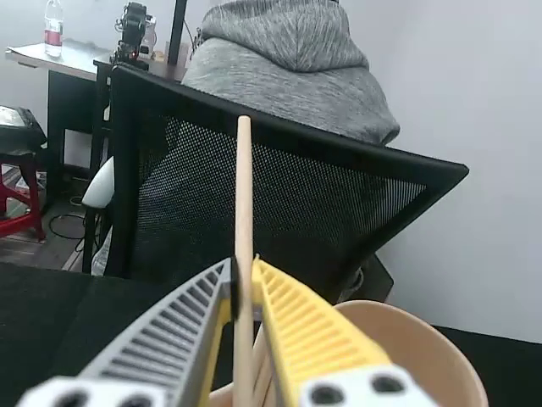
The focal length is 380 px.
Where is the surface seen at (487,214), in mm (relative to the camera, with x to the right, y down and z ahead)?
(580, 38, 994)

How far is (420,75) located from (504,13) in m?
0.325

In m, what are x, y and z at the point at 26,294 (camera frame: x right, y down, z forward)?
(-0.246, 0.100, 0.404)

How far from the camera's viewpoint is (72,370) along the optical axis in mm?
345

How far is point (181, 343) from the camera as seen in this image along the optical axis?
9.0 cm

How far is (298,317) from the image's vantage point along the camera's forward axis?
10.3 centimetres

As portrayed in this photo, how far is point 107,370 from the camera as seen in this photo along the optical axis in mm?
79

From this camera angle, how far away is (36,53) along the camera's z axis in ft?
4.578

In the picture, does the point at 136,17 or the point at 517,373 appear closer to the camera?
the point at 517,373

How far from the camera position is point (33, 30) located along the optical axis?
1.889 metres

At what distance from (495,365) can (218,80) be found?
2.010 ft

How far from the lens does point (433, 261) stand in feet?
3.750

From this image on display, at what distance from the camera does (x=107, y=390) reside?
7.2 centimetres

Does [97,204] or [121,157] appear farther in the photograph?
[97,204]

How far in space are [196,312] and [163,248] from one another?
0.519 meters

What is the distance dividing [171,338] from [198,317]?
10 millimetres

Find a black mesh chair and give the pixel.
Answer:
[279,204]
